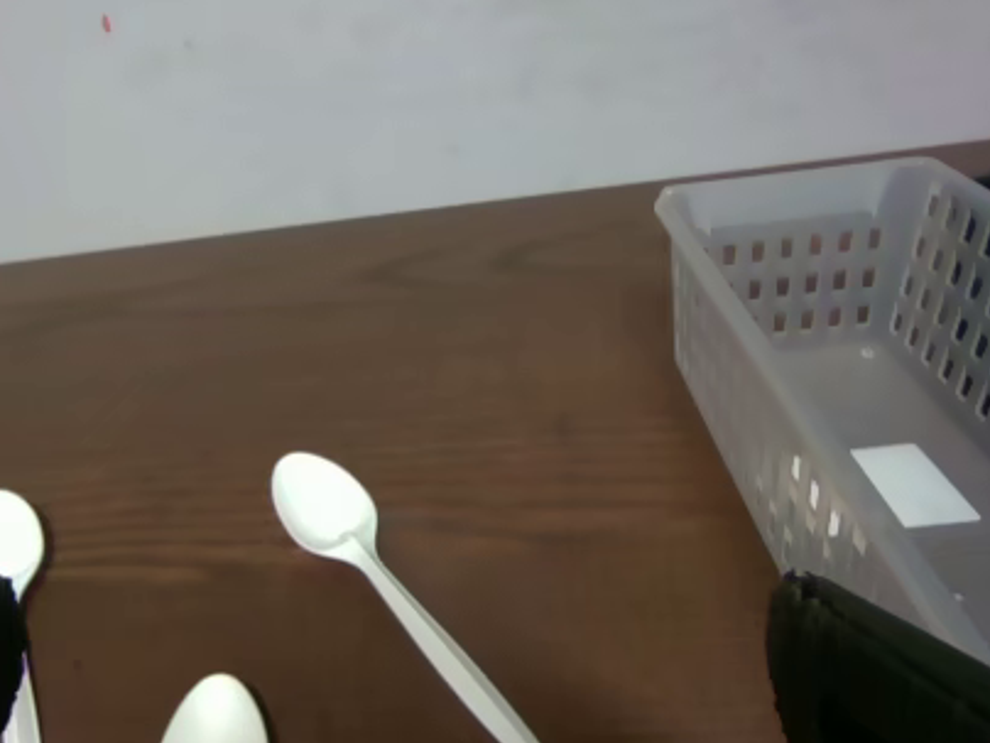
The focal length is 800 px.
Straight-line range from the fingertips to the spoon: 196 mm.
